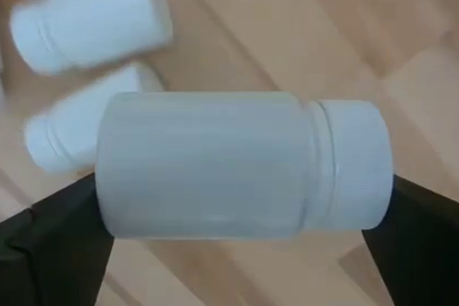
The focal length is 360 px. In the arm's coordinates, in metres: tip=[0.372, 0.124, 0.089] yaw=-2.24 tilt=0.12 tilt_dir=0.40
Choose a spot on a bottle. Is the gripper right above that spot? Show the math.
Bottle: pixel (229, 165)
Spot straight below the gripper: (237, 176)
Offset right in the image ≈ -0.003 m
Offset up in the image ≈ 0.015 m
Image right, in the arm's axes = (cos(yaw), sin(yaw)) = (cos(-2.24), sin(-2.24)) = (-0.620, -0.784)
Image up, in the arm's axes = (-sin(yaw), cos(yaw)) = (0.784, -0.620)
Move = offset right × image right + offset up × image up = -0.003 × (-0.620, -0.784) + 0.015 × (0.784, -0.620) = (0.014, -0.007) m
Goal = tip + move = (0.372, 0.124) + (0.014, -0.007) = (0.386, 0.117) m
Distance to move = √(0.014² + (-0.007)²) = 0.016 m
Lined up (within 0.02 m)? 0.016 < 0.02, so yes
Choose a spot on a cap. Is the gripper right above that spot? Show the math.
Cap: pixel (41, 56)
Spot straight below the gripper: (237, 176)
Offset right in the image ≈ -0.095 m
Offset up in the image ≈ 0.025 m
Image right, in the arm's axes = (cos(yaw), sin(yaw)) = (cos(-2.24), sin(-2.24)) = (-0.620, -0.784)
Image up, in the arm's axes = (-sin(yaw), cos(yaw)) = (0.784, -0.620)
Move = offset right × image right + offset up × image up = -0.095 × (-0.620, -0.784) + 0.025 × (0.784, -0.620) = (0.079, 0.059) m
Goal = tip + move = (0.372, 0.124) + (0.079, 0.059) = (0.451, 0.183) m
Distance to move = √(0.079² + 0.059²) = 0.099 m
Lined up (within 0.02 m)? 0.099 ≥ 0.02, so no
